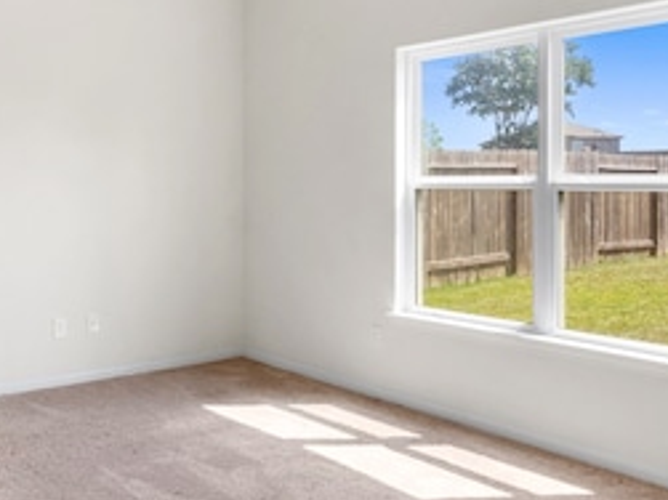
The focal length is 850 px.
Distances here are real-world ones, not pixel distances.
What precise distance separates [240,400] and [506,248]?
1.69 m

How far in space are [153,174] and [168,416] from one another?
1676 millimetres

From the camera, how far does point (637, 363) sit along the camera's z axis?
3.63m

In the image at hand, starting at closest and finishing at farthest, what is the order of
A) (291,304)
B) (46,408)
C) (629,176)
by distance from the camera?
(629,176) < (46,408) < (291,304)

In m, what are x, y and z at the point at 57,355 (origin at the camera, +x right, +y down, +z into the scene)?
(-1.66, 0.62, 5.03)

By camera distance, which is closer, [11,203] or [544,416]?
[544,416]

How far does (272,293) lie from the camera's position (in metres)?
5.63

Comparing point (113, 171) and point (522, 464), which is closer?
point (522, 464)

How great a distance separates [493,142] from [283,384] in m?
1.93

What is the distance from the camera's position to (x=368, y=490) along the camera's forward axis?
348 cm

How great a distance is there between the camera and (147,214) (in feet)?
17.6

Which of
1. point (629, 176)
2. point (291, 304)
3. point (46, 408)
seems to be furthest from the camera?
point (291, 304)

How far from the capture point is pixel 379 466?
3.76 m

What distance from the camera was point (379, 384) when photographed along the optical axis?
4.89 meters

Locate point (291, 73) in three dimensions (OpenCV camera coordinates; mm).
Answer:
(-280, -1137, 5370)

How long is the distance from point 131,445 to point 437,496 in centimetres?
146

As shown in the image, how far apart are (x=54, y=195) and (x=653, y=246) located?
3279 millimetres

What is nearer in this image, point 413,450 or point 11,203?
point 413,450

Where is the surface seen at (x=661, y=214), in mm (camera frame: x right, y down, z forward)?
(1380, -160, 3696)

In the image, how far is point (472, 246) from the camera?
14.9ft

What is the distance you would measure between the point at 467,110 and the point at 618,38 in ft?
3.00

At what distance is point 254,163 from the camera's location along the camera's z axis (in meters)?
5.73

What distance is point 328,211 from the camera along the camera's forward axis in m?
5.16
